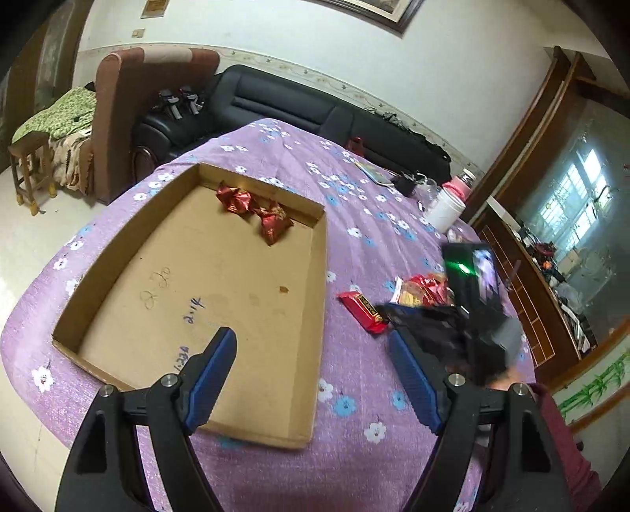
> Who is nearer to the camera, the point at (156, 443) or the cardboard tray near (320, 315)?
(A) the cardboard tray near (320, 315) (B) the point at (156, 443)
B
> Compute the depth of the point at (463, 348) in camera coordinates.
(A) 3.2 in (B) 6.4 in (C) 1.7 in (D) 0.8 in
B
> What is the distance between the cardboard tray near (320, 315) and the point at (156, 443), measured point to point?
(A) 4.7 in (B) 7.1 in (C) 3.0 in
B
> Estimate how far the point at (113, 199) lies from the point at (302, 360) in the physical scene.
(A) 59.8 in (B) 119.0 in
A
